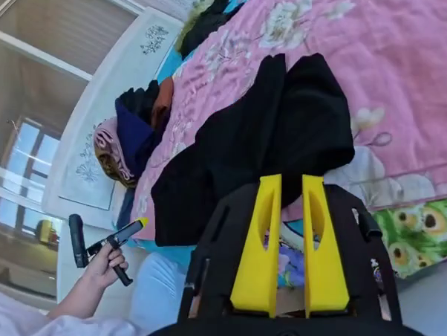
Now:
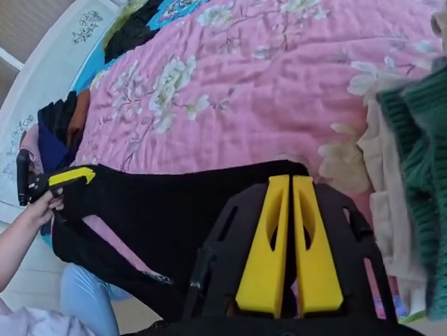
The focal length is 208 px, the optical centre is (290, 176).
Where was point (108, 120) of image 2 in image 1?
[203, 85]
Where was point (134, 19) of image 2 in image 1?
[205, 16]
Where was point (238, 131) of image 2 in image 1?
[413, 7]
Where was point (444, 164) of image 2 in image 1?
moved
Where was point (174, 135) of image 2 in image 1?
[317, 39]
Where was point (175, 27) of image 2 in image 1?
out of view
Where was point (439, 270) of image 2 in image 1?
moved
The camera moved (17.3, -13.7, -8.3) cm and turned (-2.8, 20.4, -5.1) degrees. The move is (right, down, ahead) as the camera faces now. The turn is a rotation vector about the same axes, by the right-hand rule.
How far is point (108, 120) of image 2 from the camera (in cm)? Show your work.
In image 1: (203, 85)
Lens distortion: too large to triangulate
Depth ~ 47.9 cm
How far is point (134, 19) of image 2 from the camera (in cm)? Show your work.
In image 1: (205, 16)
Lens distortion: too large to triangulate
Depth ~ 70.8 cm
